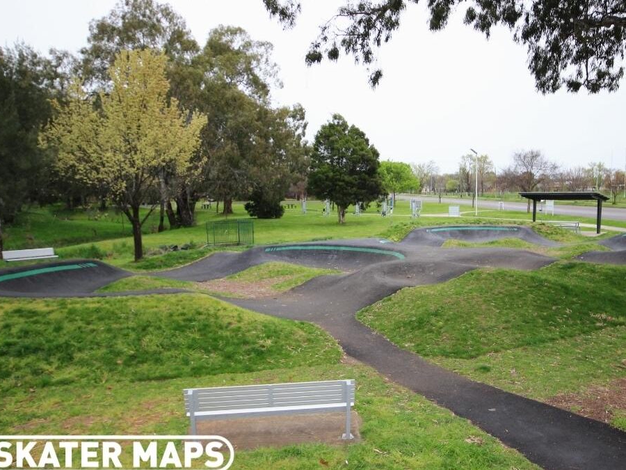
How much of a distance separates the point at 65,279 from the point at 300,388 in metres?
13.7

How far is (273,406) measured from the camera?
219 inches

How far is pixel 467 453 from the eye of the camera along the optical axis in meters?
5.08

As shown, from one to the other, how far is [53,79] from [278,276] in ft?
91.2

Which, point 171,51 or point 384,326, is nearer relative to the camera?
point 384,326

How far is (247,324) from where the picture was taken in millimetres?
10296

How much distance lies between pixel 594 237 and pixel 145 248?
90.5 ft

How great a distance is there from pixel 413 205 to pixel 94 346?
38.9 metres

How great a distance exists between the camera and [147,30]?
35060 mm

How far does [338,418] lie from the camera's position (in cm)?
615

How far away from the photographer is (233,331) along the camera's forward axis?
9.97m

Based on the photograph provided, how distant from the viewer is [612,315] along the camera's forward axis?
11192 mm

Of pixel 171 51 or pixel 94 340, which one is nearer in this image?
pixel 94 340

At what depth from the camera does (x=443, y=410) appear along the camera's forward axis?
21.6ft

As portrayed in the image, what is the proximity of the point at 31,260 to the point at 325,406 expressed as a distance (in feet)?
57.3

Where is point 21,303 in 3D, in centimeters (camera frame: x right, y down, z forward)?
(-661, 154, 1018)

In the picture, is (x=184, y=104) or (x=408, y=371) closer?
(x=408, y=371)

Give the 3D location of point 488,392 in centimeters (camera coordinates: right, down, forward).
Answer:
(286, 256, 728)

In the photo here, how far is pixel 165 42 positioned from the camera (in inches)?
1423

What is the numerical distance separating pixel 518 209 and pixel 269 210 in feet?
100.0

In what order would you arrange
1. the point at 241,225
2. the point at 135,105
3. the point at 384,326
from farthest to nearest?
the point at 241,225
the point at 135,105
the point at 384,326

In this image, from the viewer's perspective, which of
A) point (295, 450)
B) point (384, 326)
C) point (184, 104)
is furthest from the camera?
point (184, 104)

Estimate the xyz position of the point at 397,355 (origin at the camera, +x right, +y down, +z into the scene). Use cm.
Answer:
(180, 256, 952)
